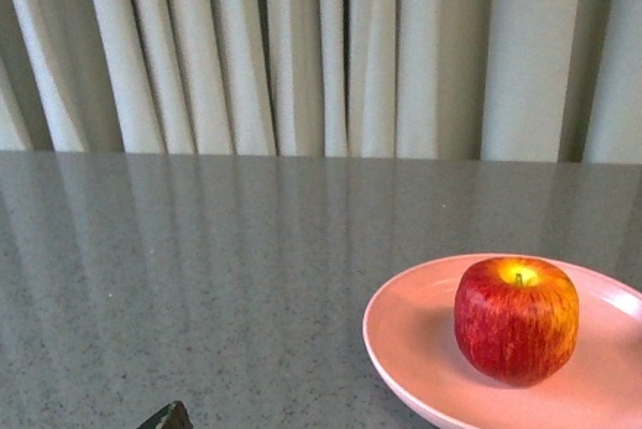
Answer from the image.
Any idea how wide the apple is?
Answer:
6.7 cm
